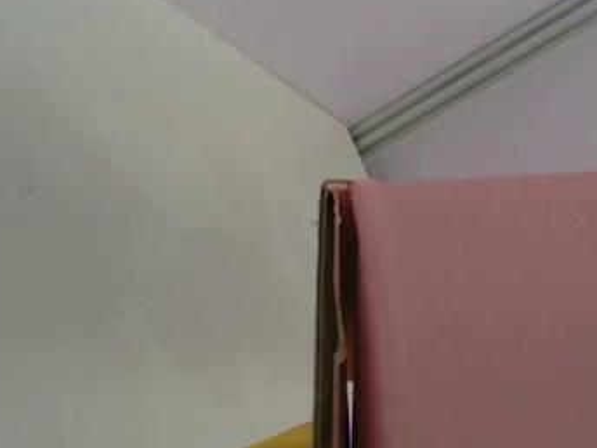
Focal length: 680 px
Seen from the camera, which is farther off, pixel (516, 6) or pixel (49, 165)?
My answer is pixel (516, 6).
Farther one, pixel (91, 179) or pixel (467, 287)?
The farther one is pixel (91, 179).
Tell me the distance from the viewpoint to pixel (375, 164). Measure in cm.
Roughly 83 centimeters.
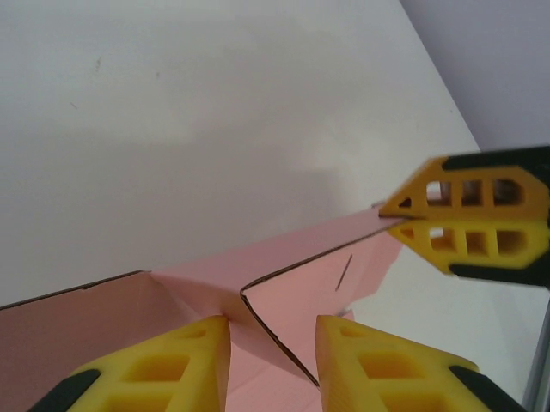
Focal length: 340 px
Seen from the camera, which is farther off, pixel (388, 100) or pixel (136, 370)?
My answer is pixel (388, 100).
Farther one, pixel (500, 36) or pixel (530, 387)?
The farther one is pixel (500, 36).
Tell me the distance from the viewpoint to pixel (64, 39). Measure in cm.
Roughly 21 centimeters.
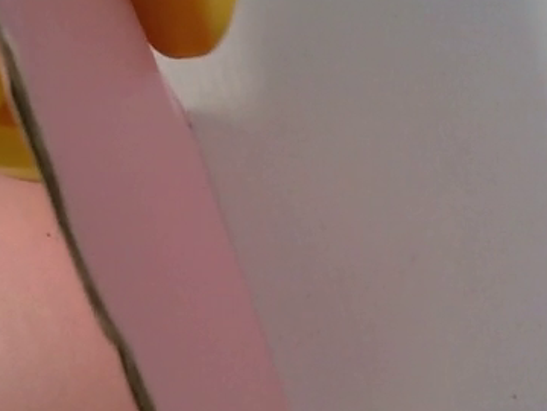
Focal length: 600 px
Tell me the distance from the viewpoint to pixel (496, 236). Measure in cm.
Roughly 17 centimeters.
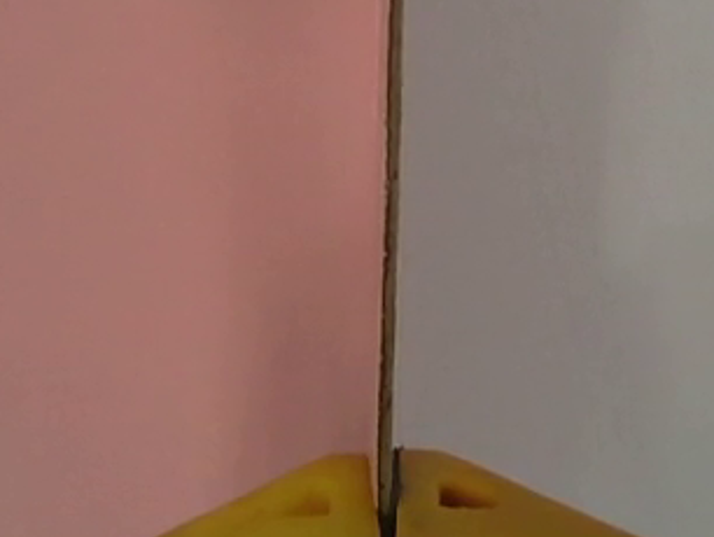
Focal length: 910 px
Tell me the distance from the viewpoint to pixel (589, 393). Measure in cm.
Roughly 22 centimeters.
